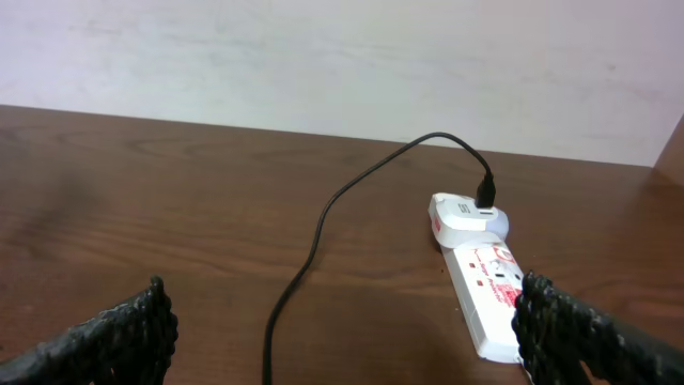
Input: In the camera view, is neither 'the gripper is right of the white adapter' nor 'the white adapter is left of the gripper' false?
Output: no
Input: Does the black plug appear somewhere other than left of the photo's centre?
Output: yes
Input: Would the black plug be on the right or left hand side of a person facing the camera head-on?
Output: left
